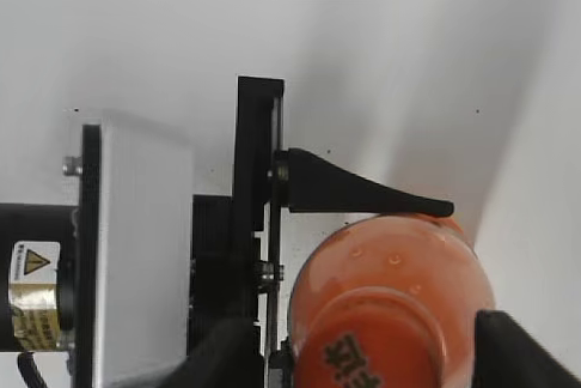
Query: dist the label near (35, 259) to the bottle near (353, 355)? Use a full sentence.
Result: Taking depth into account, the label near (35, 259) and the bottle near (353, 355) are 15.1 cm apart.
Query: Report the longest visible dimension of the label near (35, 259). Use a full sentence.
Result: Along its longest axis, the label near (35, 259) measures 4.1 cm.
